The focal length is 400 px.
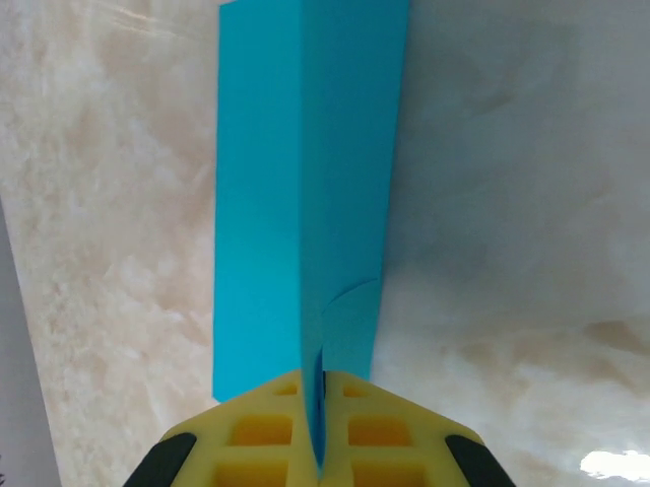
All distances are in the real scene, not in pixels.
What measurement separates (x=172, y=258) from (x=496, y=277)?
174mm

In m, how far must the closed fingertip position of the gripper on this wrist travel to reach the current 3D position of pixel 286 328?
0.030

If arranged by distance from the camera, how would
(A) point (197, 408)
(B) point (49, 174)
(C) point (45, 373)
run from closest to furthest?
(A) point (197, 408) < (B) point (49, 174) < (C) point (45, 373)

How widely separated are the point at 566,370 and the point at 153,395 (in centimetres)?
24.2

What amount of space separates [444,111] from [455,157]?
0.015 metres

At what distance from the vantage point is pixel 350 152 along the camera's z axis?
0.387 ft

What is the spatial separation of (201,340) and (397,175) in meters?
0.145

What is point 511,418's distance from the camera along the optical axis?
12.1 centimetres

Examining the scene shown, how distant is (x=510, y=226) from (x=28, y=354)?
1.715ft

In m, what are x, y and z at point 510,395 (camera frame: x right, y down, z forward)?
(0.058, 0.045, 0.121)

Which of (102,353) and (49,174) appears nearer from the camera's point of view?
(102,353)

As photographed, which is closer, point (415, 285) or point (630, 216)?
point (630, 216)

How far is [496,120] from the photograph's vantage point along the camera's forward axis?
113 millimetres

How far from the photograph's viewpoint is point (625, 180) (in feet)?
0.317

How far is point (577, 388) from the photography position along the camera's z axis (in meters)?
0.109

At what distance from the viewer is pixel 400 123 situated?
0.131 metres

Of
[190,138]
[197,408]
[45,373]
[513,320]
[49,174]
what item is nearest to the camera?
[513,320]

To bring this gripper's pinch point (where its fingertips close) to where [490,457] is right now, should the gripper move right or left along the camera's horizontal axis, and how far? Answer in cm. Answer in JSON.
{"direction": "right", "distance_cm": 2.5}

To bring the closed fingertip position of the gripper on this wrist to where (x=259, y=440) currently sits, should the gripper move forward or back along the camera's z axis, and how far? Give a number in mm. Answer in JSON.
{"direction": "back", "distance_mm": 20}

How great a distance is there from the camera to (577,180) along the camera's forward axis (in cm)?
10.3

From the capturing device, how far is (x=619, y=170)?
0.097 metres

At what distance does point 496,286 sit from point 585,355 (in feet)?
0.094

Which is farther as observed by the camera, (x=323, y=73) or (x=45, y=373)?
(x=45, y=373)

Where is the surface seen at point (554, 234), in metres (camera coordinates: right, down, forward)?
(0.064, -0.003, 0.108)

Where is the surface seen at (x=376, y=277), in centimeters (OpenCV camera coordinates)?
(2.0, 1.1, 14.0)

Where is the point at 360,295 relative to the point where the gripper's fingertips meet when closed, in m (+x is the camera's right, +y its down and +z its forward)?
(0.013, -0.018, 0.042)

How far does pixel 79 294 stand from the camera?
319 mm
